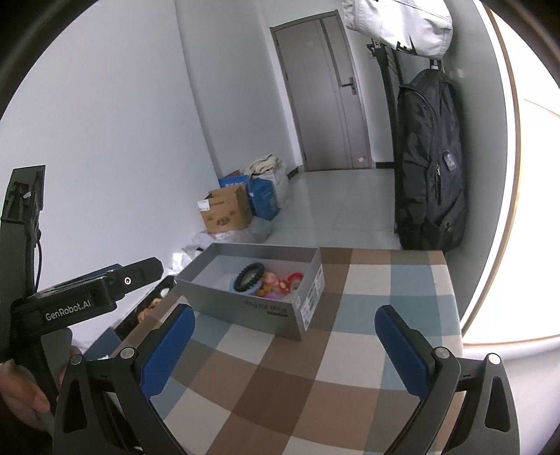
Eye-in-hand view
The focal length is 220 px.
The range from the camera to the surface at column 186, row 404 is 163 mm.
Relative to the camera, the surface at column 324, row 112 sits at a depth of 2085 mm.
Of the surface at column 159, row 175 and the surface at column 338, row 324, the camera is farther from the surface at column 159, row 175.
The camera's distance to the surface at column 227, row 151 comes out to 1469 mm.
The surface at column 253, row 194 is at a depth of 1346 mm.
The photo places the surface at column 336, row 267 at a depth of 321 mm.
